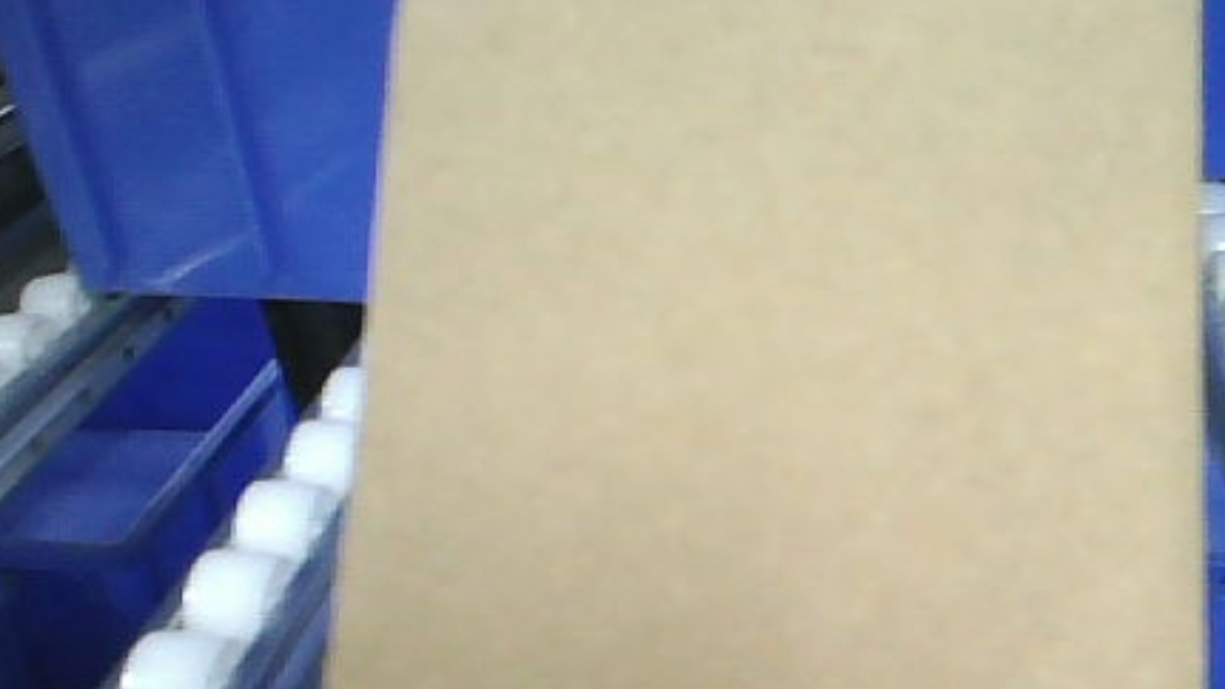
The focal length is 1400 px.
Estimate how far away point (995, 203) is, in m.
0.086
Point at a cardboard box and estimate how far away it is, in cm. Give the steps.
Position in the image: (793, 474)
Edges: (360, 472), (1200, 472)
Apparent size = 1200 - 360 = 840 px
Real size ≈ 5.0 cm
Depth = focal length · real size / apparent size = 1400 · 5.0 / 840 = 8.3 cm
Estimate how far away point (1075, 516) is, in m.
0.083
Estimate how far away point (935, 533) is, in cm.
8.3
